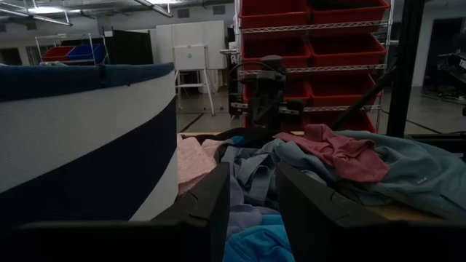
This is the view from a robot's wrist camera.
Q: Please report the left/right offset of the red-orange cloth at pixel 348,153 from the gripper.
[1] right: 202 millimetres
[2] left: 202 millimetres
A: [1]
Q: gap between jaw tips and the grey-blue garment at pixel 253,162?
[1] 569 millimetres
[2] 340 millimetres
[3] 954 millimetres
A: [2]
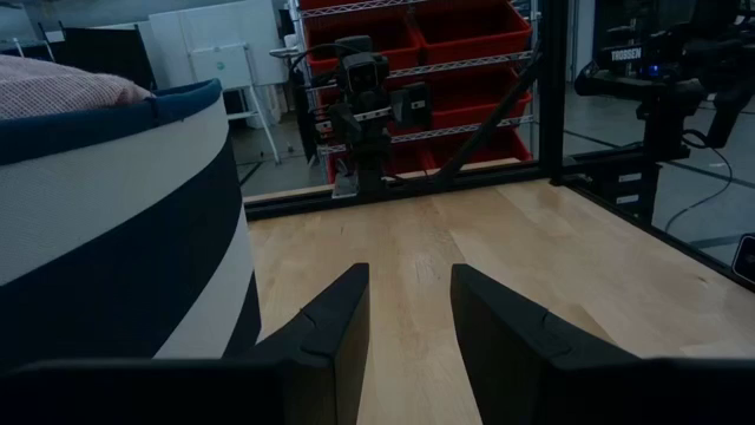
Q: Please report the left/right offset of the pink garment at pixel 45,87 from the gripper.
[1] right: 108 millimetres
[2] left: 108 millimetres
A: [2]
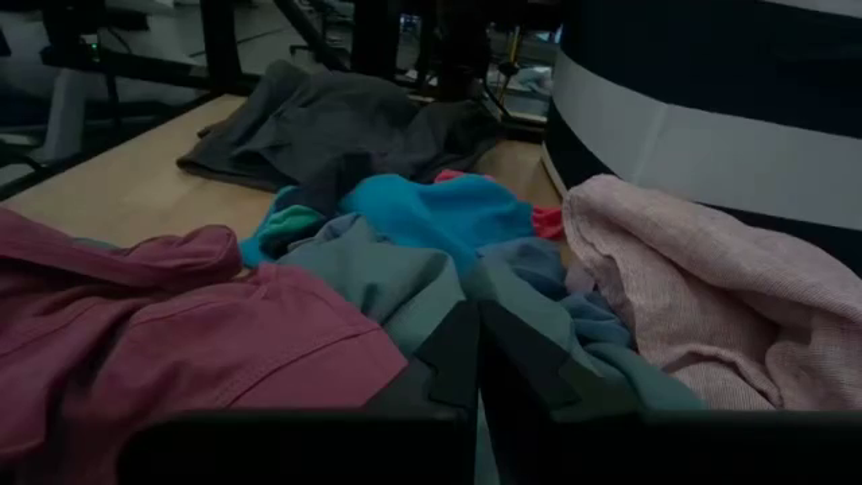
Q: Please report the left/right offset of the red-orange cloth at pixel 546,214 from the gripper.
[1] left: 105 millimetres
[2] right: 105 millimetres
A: [2]
